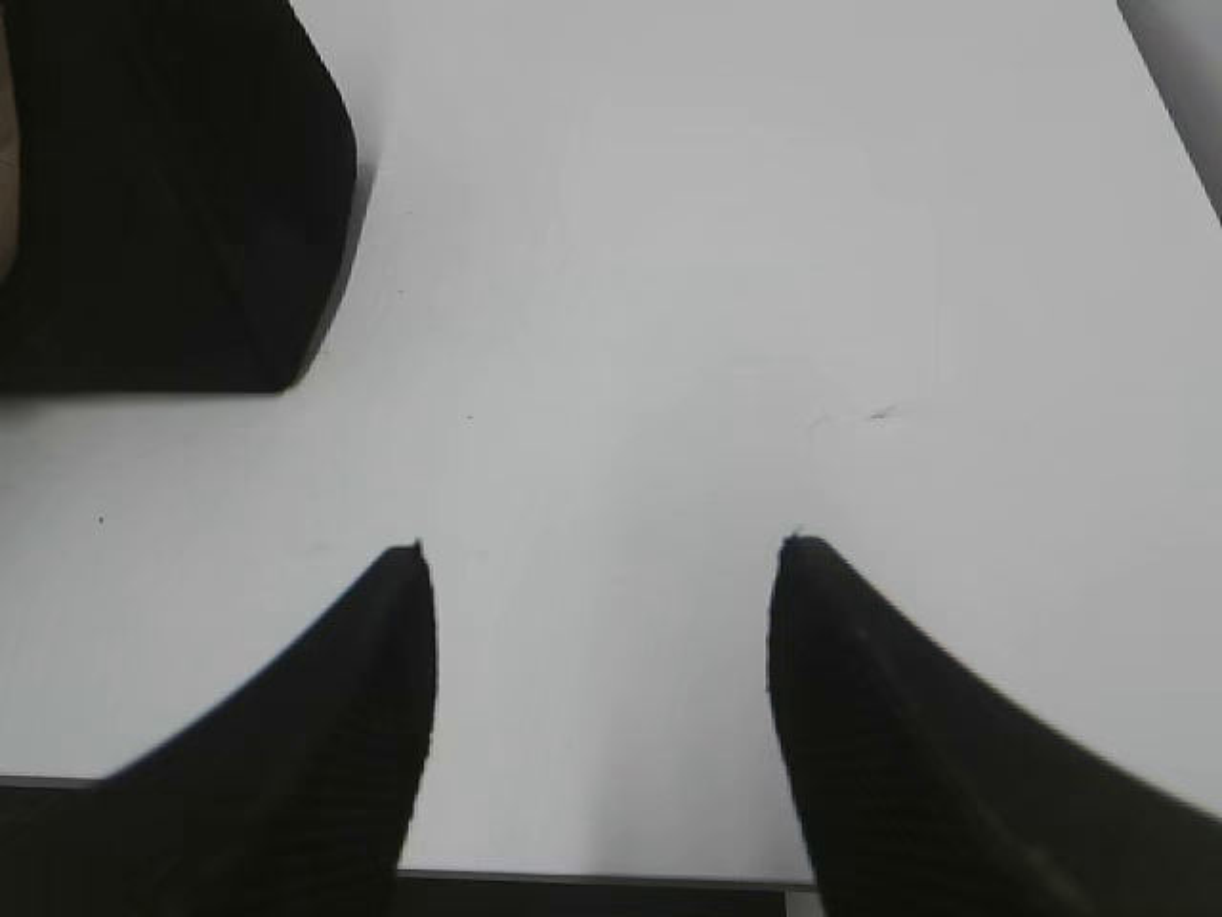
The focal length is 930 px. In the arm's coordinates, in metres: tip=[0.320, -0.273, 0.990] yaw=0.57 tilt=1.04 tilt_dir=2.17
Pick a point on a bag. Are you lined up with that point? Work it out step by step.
Bag: pixel (188, 144)
Where the gripper would land if lowered straight down: (630, 902)
Error right in the picture ≈ -0.151 m
Error up in the picture ≈ 0.231 m
Picture right, in the arm's axes = (cos(yaw), sin(yaw)) = (cos(0.57), sin(0.57)) = (0.842, 0.540)
Picture up, in the arm's axes = (-sin(yaw), cos(yaw)) = (-0.540, 0.842)
Move = error right * picture right + error up * picture up = -0.151 * (0.842, 0.540) + 0.231 * (-0.540, 0.842) = (-0.252, 0.113) m
New position = tip + move = (0.320, -0.273) + (-0.252, 0.113) = (0.068, -0.160) m
Length of the move = sqrt((-0.252)^2 + 0.113^2) = 0.276 m
Lined up (within 0.02 m)? 0.276 >= 0.02, so no
